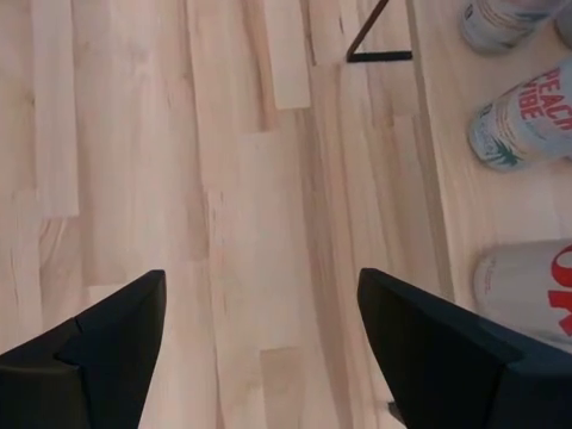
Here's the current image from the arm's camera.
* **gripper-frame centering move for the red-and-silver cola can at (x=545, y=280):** Right by 6.7 in; down by 2.2 in.
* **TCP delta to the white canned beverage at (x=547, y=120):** Right by 7.0 in; up by 1.1 in; forward by 5.5 in.
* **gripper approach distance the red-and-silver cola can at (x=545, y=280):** 3.9 in.
